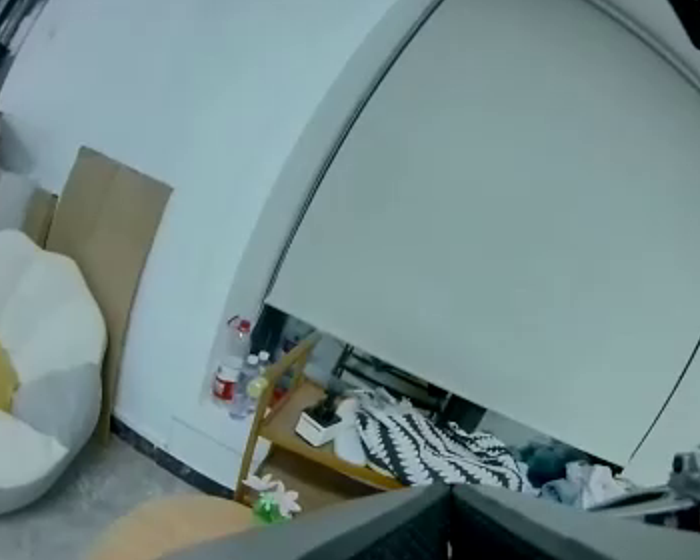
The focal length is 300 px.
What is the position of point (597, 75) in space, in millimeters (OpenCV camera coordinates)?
(905, -918, 880)

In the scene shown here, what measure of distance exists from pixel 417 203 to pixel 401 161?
16.5 cm

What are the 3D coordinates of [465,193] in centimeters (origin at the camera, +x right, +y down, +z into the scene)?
(38.7, -32.1, 101.7)

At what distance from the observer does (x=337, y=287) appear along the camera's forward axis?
112.8 cm

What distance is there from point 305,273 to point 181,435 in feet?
2.553

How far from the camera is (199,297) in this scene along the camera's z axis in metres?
1.005

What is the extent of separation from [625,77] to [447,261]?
1.147m

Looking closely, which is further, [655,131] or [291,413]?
[655,131]

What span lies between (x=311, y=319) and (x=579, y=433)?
122.1 centimetres

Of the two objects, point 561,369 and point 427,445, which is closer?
point 427,445

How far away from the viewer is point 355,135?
43.74 inches

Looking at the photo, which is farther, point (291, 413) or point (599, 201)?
point (599, 201)

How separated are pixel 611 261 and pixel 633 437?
86.1 cm

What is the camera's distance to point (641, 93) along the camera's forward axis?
2.715 feet

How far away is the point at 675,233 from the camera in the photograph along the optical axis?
79.7cm

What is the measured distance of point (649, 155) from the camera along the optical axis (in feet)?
2.714

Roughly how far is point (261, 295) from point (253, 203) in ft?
1.152

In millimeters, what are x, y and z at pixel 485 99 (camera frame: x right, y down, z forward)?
(448, -699, 998)

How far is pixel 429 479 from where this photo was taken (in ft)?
1.725

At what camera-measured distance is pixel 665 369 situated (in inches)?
31.55

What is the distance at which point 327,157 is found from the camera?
112.1 centimetres
